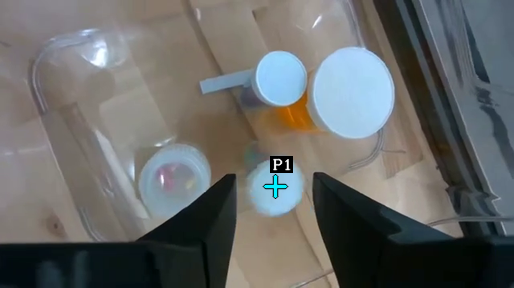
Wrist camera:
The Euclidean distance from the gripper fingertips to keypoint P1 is 0.8 cm.
